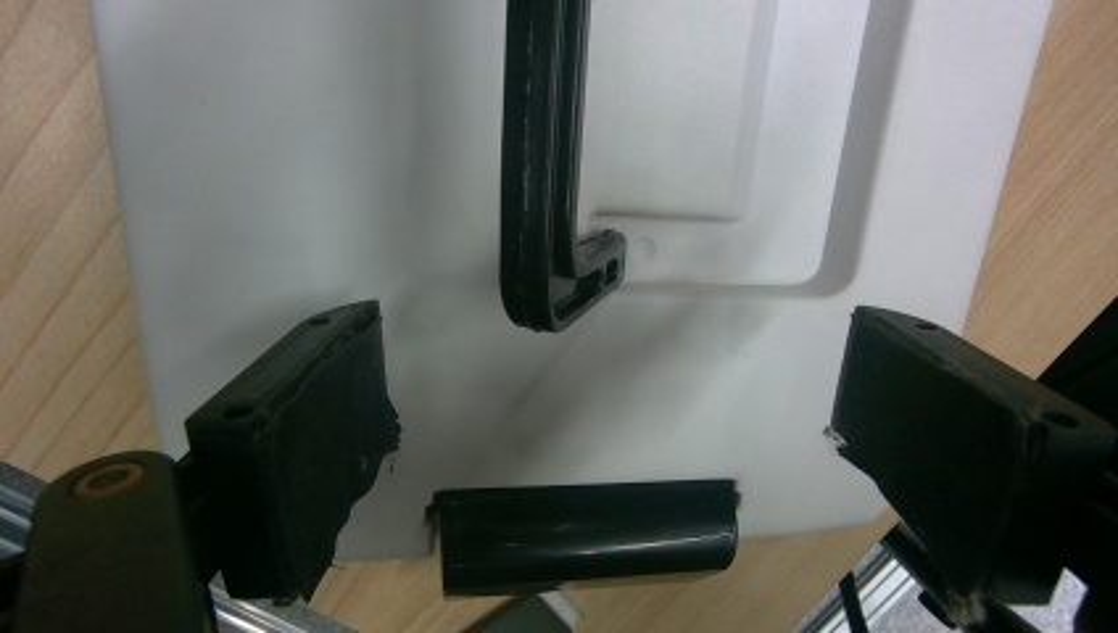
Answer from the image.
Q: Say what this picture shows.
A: A robot gripper's two dark fingers are open above a white panel with black plastic parts, which rests on a wood-grain surface.
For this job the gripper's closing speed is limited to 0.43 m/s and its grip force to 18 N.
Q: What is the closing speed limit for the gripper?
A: The gripper's closing speed is limited to 0.43 m/s.
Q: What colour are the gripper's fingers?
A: Black
Q: How far off is the item seen at (539, 172) from whoever took this picture in cm?
A: 6.9 cm.
Q: Please, the length of the item seen at (589, 536) in cm?
A: 6.9 cm.
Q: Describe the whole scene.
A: A white panel with a recessed area lies on a light wood-grain surface, with a long black bar that bends at its end in the upper middle and a shiny black piece at the panel's lower edge. Two dark gripper fingers with worn edges reach in from the left and right. Parts of a metal frame show in the lower corners.
Q: For my lab report, what is the width of the item seen at (589, 536) in cm?
A: 2.2 cm.
